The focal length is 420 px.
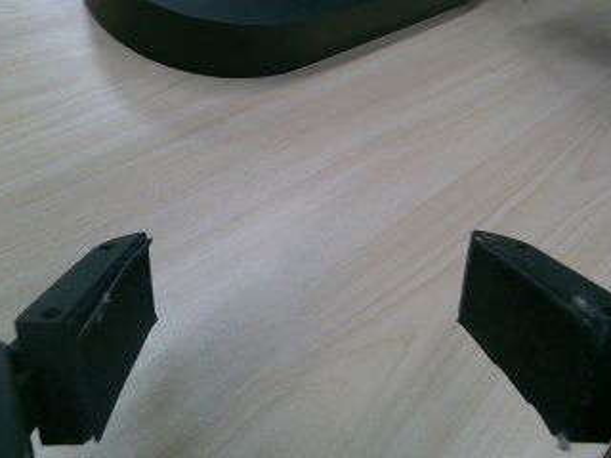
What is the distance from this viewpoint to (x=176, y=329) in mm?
137

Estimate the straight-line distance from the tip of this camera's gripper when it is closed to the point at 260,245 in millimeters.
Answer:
49

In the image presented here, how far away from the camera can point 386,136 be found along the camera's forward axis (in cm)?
20.7

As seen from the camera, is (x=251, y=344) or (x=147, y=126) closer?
(x=251, y=344)

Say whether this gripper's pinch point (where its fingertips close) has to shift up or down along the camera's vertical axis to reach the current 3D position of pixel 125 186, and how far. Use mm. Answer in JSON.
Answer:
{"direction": "up", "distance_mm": 24}

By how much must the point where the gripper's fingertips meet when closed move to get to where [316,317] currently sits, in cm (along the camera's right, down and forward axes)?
(0.4, 2.5, 3.8)

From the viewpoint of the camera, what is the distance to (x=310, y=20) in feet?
0.625

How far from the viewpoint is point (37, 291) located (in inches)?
5.13

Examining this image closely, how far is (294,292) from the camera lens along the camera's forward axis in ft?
0.507

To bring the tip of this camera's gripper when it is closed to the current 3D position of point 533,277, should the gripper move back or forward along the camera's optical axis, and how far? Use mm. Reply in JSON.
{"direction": "back", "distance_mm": 35}

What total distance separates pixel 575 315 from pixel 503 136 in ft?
0.594

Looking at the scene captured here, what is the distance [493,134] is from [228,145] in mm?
141

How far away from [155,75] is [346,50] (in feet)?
0.346

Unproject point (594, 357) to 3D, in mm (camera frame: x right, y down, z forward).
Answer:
(44, 20, 67)

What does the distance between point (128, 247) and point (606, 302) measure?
8.8 cm

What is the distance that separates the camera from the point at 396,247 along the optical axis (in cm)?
17.6

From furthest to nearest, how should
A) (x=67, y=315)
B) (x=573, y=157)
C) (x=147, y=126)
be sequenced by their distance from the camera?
1. (x=573, y=157)
2. (x=147, y=126)
3. (x=67, y=315)

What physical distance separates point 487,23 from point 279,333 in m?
0.252

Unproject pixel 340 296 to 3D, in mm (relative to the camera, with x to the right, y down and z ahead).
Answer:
(13, 26, 159)

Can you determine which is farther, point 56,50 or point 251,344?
point 56,50

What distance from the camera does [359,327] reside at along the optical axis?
0.155 m

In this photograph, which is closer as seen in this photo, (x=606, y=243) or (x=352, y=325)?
(x=352, y=325)

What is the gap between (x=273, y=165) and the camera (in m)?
0.181

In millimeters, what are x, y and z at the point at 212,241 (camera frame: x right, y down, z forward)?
(-36, 5, 156)

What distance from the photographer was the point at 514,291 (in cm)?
8.3

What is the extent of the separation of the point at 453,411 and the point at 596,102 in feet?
0.724

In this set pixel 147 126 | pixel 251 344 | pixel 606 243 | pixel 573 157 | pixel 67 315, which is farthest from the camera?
pixel 573 157
